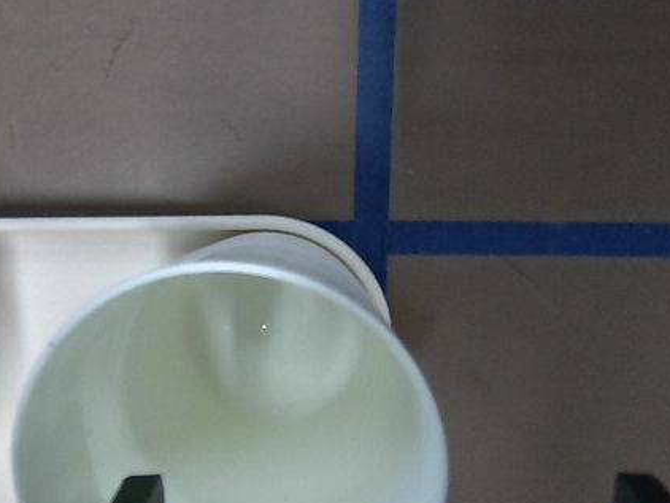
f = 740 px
Question: For the point at (256, 259) and the green cup located at (226, 427), whose distance to the camera is larger?
1) the green cup located at (226, 427) 2) the point at (256, 259)
Answer: 1)

Question: What's the camera's distance to the point at (600, 432)?
1) 37 centimeters 2) 22 centimeters 3) 13 centimeters 4) 63 centimeters
Answer: 2)

Question: Where along the depth axis is the point at (11, 230), counting from the camera?
1) 21 centimeters 2) 11 centimeters
Answer: 1)

Question: I need to know if the point at (200, 43) is closer than 30 centimeters to the camera.
1) No 2) Yes
Answer: 2)

